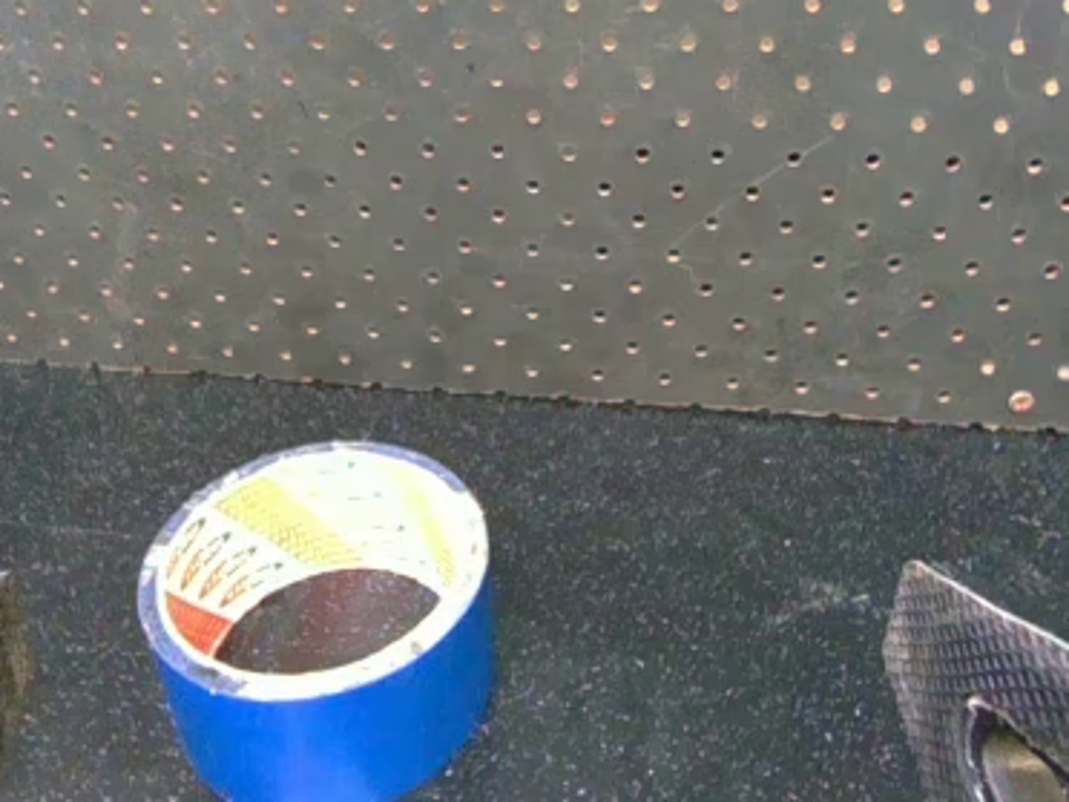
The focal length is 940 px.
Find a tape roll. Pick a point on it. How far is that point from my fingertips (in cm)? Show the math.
Where the fingertips would meet: at (460, 583), depth ≈ 9.9 cm
Tape roll: at (311, 584), depth ≈ 30.3 cm
Forward = object depth − fingertip depth = 30.3 − 9.9 = 20.4 cm
Right of the fingertips ≈ -4.7 cm
Down from the fingertips ≈ 6.3 cm
Straight-line distance = √(forward² + right² + down²) = √(20.4² + (-4.7)² + 6.3²) = 21.9 cm
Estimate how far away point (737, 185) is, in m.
0.33
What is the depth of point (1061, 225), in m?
0.32
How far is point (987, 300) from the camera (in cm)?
33.1
